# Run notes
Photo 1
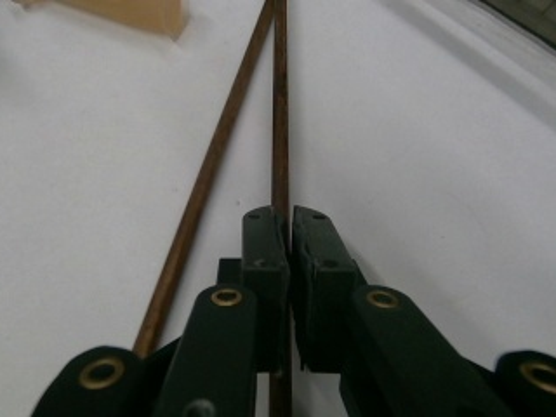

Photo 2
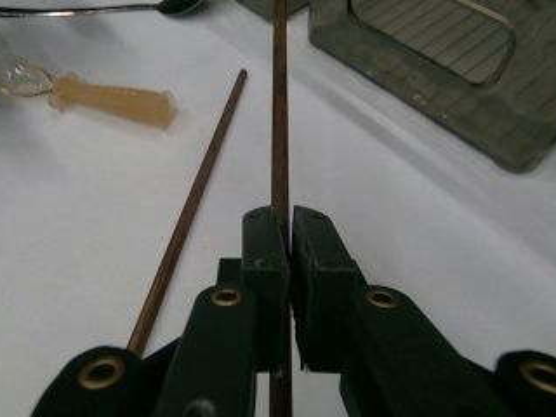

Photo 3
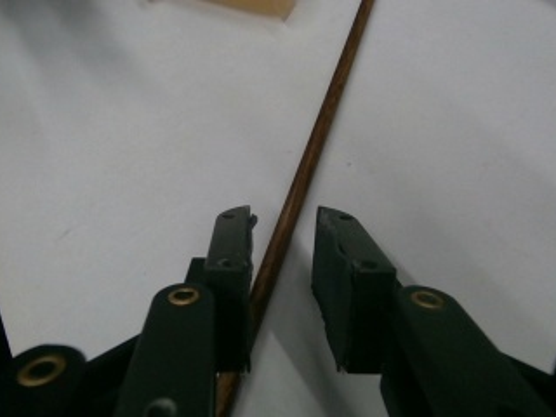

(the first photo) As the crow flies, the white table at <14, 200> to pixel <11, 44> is 8 centimeters.
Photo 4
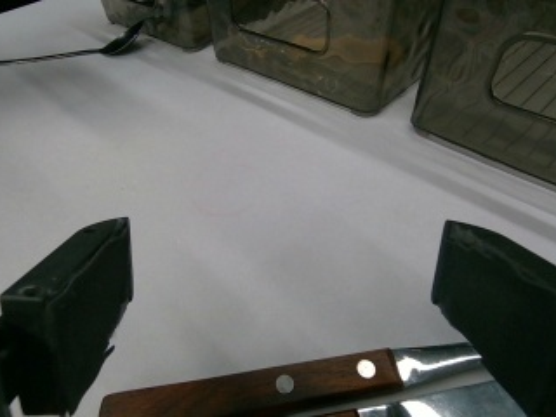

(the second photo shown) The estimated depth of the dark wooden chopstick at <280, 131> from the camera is 13 centimeters.
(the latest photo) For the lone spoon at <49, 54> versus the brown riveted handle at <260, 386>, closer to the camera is the brown riveted handle.
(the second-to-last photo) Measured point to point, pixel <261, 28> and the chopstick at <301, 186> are 8 centimeters apart.
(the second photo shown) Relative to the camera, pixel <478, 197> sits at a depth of 18 centimeters.
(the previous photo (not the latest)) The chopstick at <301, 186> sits 13 centimeters from the camera.
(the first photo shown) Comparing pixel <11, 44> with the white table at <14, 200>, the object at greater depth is pixel <11, 44>.
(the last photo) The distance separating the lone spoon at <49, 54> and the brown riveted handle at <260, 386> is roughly 37 centimeters.
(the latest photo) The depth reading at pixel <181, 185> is 20 centimeters.
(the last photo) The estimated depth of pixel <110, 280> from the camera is 8 centimeters.
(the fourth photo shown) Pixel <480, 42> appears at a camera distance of 17 centimeters.
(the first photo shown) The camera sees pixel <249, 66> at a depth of 15 centimeters.
